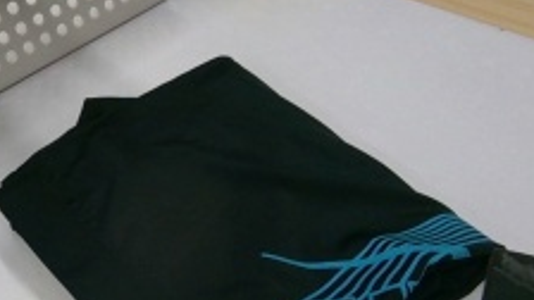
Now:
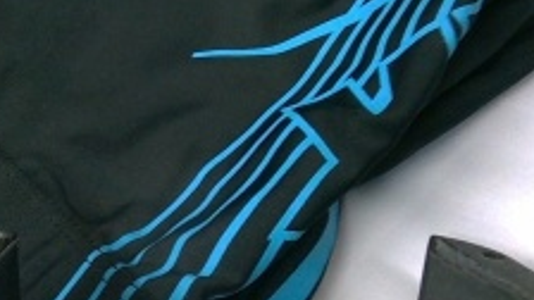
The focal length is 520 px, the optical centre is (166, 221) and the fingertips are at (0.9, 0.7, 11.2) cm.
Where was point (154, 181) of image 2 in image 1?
out of view
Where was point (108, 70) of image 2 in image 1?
[207, 245]
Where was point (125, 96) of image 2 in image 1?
[217, 265]
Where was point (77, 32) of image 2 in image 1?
[186, 214]
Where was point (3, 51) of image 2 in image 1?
[133, 209]
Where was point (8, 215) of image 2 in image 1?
out of view
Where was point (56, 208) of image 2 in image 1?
out of view
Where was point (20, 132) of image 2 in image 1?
[144, 266]
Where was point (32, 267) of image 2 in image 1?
out of view
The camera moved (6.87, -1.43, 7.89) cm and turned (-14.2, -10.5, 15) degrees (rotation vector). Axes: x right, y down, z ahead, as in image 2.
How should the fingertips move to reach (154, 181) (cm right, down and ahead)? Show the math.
In image 1: out of view, so can't triangulate
Depth by eye: about 10.5 cm
Right of the camera = (x - centre x) * depth / focal length = (154 - 166) * 10.5 / 520 = -0.2 cm
Down from the camera = (y - centre y) * depth / focal length = (181 - 221) * 10.5 / 520 = -0.8 cm
From the fingertips = (right, down, depth) - fingertips = (-0.2, -0.8, 10.5) - (0.9, 0.7, 11.2) = (-1.1, -1.5, -0.7) cm
Would closing now pinch that exact spot? maybe
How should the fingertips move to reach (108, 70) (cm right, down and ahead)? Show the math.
In image 1: (207, 245)
Lens distortion: small
With the camera's turn undone = (207, 245) rotated by (14.2, 10.5, -15) degrees = (295, 89)
Parallax in x = 295 - 108 = 187 px
Pixels from centre = 295 - 166 = 129 px
Depth = (focal length * move right - pixels from centre * move ahead) / parallax = (520 * 6.87 - 129 * 7.89) / 187 = (3572.4 - 1017.81) / 187 = 2554.59 / 187 = 13.7 cm
Right of the camera = (x - centre x) * depth / focal length = (108 - 166) * 13.7 / 520 = -1.5 cm
Down from the camera = (y - centre y) * depth / focal length = (70 - 221) * 13.7 / 520 = -4.0 cm
From the fingertips = (right, down, depth) - fingertips = (-1.5, -4.0, 13.7) - (0.9, 0.7, 11.2) = (-2.4, -4.7, 2.5) cm
Would closing now pinch that exact spot? no
